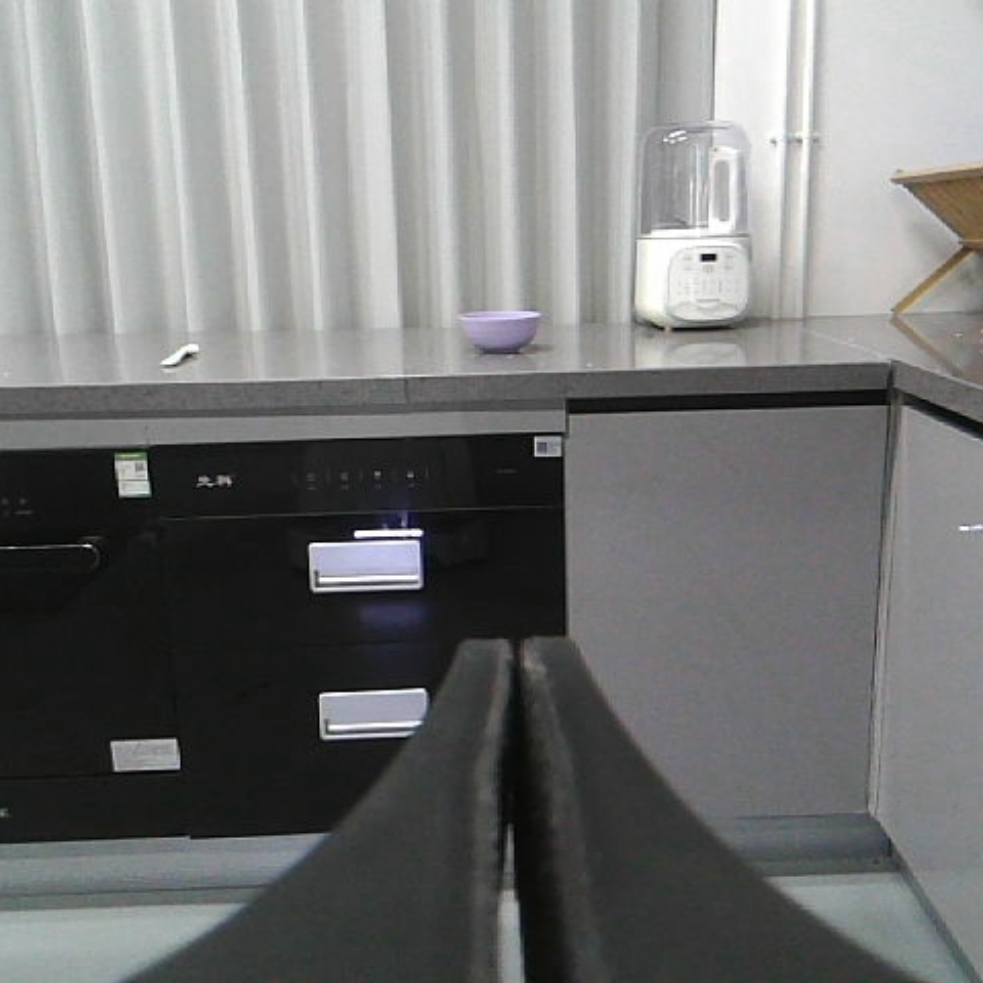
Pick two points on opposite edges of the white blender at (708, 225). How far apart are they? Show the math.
Real span ≈ 19.8 cm
Edge pixels: (639, 225), (746, 225)
Span in pixels = 746 − 639 = 107 px
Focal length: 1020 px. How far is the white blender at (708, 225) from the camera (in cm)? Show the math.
Distance from the camera = focal length × real span / span in pixels = 1020 × 19.8 / 107 = 188.7 cm
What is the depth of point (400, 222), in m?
1.982
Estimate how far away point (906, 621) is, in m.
1.439
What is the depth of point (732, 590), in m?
1.487
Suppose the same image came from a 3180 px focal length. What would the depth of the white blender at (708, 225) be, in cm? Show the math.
Distance from the camera = focal length × real span / span in pixels = 3180 × 19.8 / 107 = 588.4 cm
